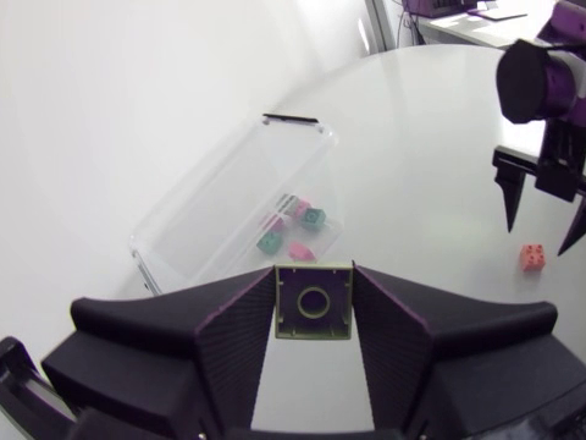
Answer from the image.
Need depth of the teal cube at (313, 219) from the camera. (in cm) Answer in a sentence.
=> It's 36.6 cm away.
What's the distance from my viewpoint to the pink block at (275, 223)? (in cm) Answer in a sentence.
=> The pink block at (275, 223) sits about 30.2 cm away.
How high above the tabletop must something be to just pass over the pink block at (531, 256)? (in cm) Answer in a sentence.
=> It reaches 2.1 cm.
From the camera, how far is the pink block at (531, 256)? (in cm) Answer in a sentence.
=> It's roughly 27.8 cm from the lens.
